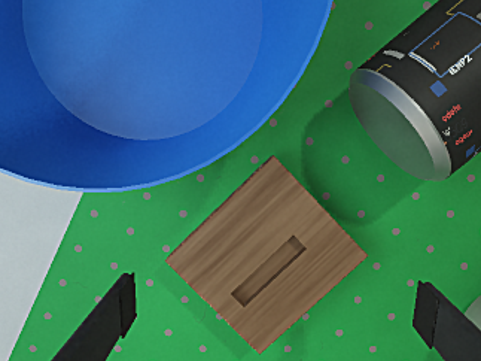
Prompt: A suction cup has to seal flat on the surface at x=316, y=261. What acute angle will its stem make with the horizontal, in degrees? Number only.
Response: 90

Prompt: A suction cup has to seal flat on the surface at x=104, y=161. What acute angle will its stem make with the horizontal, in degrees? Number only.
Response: 16

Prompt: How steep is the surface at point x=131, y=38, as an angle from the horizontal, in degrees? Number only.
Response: 0

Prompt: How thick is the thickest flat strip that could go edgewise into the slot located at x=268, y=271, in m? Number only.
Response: 0.01

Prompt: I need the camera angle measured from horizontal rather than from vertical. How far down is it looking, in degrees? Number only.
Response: 87

